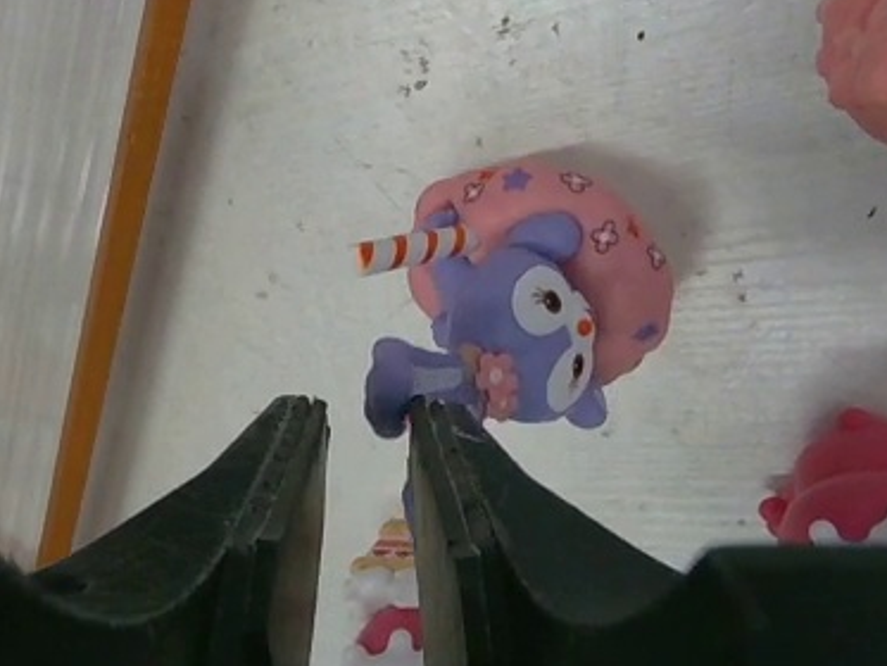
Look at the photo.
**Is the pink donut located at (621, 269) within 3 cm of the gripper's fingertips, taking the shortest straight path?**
no

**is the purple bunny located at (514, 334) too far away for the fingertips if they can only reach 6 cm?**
no

